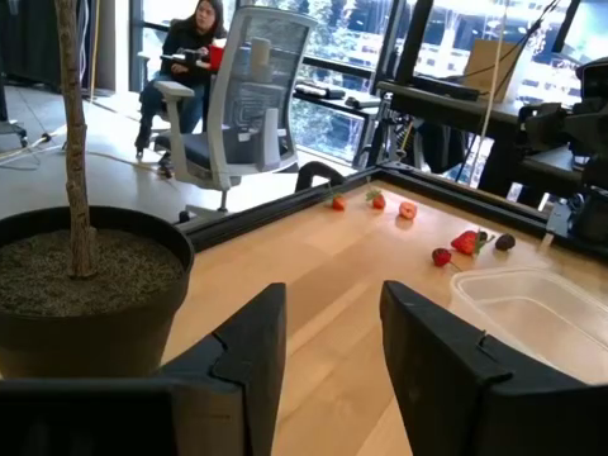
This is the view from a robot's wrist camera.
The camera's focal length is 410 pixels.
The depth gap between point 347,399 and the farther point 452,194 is 454 mm.
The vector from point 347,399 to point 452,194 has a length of 548 mm.
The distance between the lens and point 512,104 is 1131 mm.
